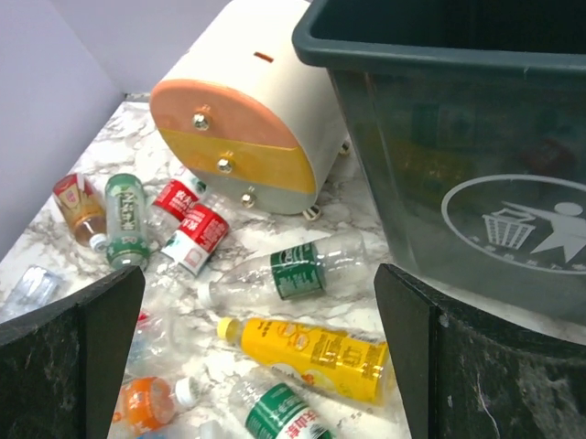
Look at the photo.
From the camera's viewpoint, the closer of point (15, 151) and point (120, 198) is point (120, 198).
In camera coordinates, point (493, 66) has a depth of 18.7 cm.
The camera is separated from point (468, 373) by 8.1 cm.
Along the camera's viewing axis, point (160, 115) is 49.3 cm out.
